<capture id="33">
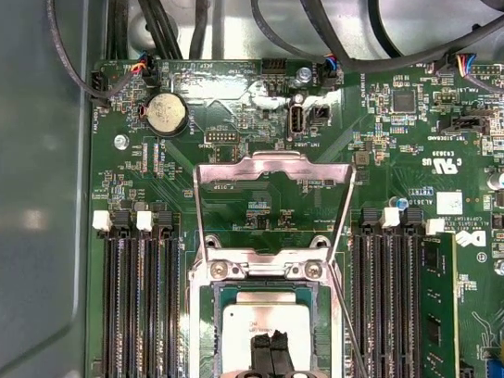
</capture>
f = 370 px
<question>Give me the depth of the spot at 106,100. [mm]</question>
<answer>188 mm</answer>
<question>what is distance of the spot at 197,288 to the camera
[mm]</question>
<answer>181 mm</answer>
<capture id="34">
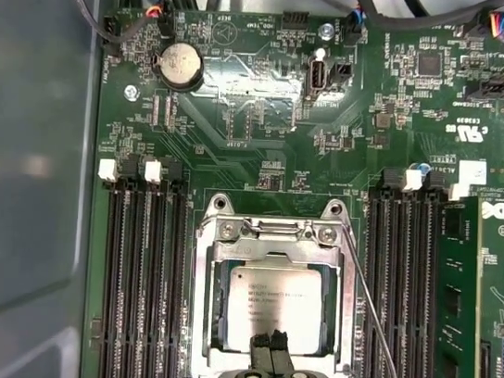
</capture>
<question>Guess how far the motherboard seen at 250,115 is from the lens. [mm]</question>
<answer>181 mm</answer>
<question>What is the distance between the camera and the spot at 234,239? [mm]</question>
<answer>171 mm</answer>
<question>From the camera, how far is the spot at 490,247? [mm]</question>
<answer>180 mm</answer>
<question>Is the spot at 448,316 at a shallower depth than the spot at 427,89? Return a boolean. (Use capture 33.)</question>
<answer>true</answer>
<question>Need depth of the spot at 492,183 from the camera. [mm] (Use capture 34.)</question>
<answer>182 mm</answer>
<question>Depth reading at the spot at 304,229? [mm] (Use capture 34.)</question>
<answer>172 mm</answer>
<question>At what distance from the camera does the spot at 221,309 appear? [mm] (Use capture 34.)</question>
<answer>172 mm</answer>
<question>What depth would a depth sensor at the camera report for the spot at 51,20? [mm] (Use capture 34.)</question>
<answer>139 mm</answer>
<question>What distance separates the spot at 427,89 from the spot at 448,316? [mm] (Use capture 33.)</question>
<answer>113 mm</answer>
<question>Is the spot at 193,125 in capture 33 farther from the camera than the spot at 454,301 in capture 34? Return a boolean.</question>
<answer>true</answer>
